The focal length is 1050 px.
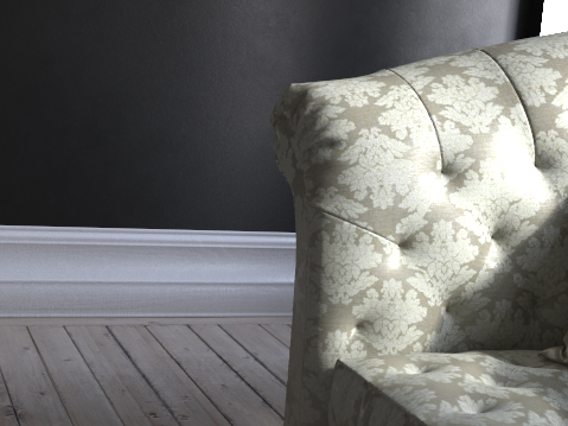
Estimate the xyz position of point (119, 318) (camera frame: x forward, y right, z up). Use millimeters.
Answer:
(3843, -606, -387)

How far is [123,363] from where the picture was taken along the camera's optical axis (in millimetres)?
3303

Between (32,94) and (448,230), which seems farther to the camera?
(32,94)

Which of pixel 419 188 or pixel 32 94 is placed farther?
pixel 32 94

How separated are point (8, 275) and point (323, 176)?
194 cm

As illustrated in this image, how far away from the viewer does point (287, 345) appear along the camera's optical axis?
3.68 meters

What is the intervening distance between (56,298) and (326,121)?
6.31ft

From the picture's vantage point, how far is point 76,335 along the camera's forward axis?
3.57 meters

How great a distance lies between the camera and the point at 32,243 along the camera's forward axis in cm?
372

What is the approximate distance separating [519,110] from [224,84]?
72.2 inches

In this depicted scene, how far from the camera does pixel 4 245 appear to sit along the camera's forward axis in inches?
145

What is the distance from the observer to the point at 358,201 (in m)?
2.09

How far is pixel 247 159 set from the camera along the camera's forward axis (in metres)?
3.98

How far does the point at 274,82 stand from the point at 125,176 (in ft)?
2.19

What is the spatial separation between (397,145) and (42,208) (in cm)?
194

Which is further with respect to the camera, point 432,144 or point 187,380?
point 187,380

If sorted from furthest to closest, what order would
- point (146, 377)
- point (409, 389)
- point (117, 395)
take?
point (146, 377) → point (117, 395) → point (409, 389)

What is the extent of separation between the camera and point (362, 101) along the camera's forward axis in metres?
2.17

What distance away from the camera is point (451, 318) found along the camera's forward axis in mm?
2194

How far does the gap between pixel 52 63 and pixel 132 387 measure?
4.08 feet

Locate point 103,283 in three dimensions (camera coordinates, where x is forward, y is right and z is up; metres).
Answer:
(3.83, -0.66, -0.26)

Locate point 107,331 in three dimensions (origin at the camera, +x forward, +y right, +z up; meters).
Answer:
(3.65, -0.62, -0.41)

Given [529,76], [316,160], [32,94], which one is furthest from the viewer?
[32,94]
